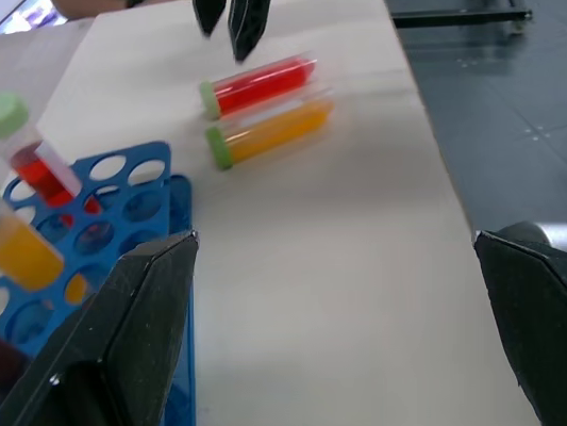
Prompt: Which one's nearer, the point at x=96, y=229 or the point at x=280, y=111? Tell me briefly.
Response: The point at x=96, y=229, by the look of it.

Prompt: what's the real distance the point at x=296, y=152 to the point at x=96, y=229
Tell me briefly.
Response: 6.4 inches or so.

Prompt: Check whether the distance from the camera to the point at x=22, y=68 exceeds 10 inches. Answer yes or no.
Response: Yes

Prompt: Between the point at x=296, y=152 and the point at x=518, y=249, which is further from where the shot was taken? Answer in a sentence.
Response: The point at x=296, y=152, it's more distant.

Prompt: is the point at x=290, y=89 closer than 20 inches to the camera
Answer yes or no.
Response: Yes

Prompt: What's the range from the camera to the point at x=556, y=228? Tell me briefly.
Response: Close to 12.3 inches.

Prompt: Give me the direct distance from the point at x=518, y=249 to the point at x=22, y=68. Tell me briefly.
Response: Around 25.6 inches, point to point.

